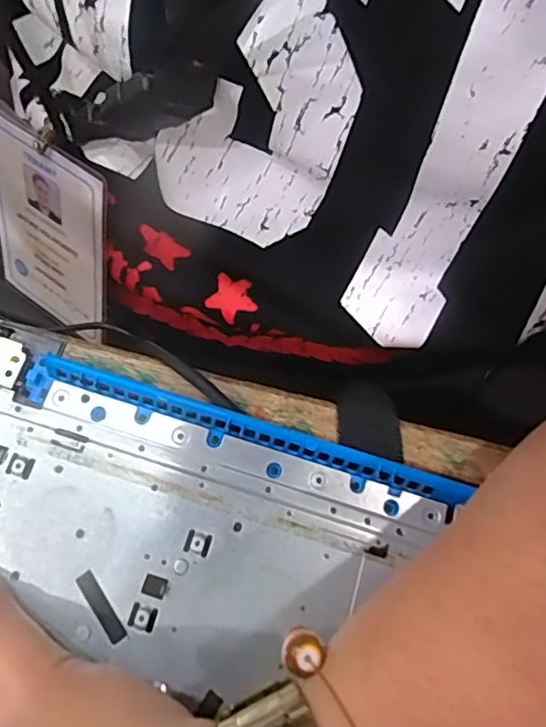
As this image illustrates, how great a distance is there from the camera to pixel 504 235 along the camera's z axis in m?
0.242

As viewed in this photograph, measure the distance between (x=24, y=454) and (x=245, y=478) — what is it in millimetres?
82

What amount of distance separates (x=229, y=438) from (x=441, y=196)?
5.06 inches

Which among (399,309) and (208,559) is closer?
(208,559)

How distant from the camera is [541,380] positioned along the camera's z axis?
381 millimetres

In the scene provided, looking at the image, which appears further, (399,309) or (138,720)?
(399,309)

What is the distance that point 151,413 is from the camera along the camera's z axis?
0.237 metres

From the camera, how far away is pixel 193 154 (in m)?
0.271

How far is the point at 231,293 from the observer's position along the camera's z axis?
307mm

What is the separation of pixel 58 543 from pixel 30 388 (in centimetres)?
5.8

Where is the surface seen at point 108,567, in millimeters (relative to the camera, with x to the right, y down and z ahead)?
(-57, 71, 220)

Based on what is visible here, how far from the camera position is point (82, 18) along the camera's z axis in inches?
8.58

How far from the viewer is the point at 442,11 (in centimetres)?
18.0

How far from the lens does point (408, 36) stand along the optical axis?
0.195 metres

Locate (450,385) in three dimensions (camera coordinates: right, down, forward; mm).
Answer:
(124, 15, 431)

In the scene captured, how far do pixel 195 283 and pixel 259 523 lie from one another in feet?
0.459

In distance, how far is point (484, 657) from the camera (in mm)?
140

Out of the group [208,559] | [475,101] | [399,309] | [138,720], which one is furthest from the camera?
[399,309]

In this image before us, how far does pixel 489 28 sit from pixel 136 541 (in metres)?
0.203

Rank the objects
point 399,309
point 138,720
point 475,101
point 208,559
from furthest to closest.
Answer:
point 399,309 > point 208,559 > point 475,101 > point 138,720

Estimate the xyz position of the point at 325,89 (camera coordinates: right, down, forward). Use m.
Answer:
(0.020, -0.105, 0.227)

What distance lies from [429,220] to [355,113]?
6.0 cm

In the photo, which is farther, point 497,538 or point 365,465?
point 365,465
